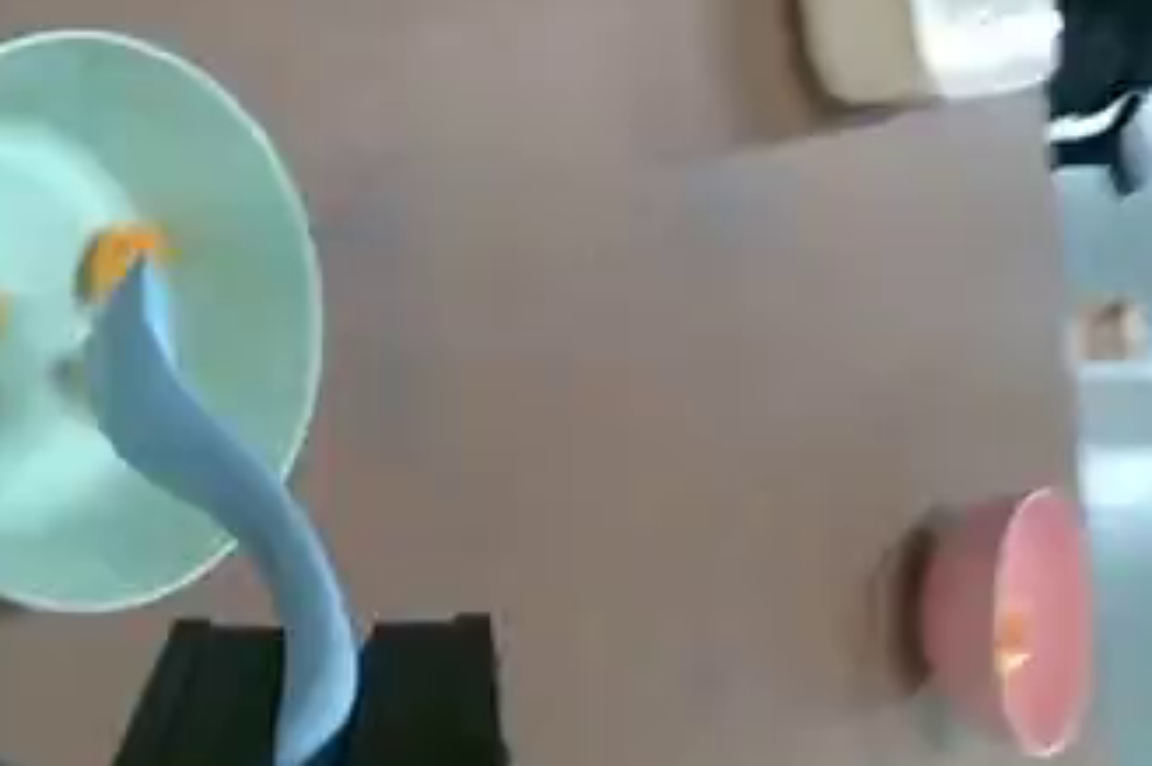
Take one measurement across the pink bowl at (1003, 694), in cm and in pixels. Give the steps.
Physical span ≈ 11.7 cm
Edge pixels: (1004, 498), (1004, 739)
Span in pixels = 739 - 498 = 241 px
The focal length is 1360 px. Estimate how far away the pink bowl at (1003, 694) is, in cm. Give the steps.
Distance = focal length * physical span / span in pixels = 1360 * 11.7 / 241 = 66.0 cm
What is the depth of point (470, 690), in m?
0.129
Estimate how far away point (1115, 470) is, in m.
3.893
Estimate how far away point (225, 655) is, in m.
0.134
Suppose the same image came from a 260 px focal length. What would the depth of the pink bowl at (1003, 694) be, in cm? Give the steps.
Distance = focal length * physical span / span in pixels = 260 * 11.7 / 241 = 12.6 cm
